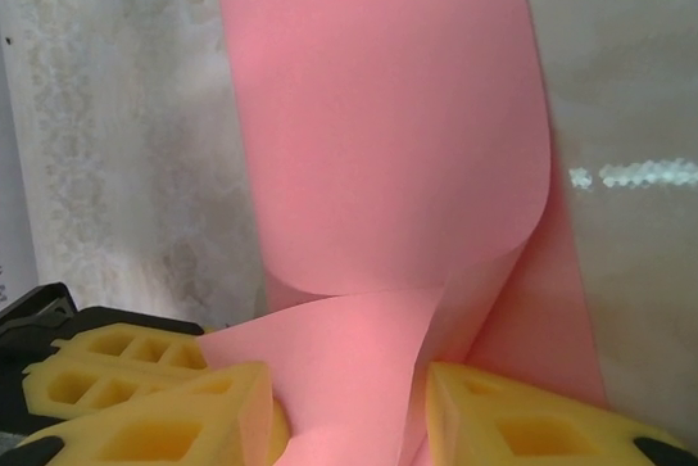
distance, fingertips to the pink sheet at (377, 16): 7 cm.
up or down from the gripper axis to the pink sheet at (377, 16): Up.
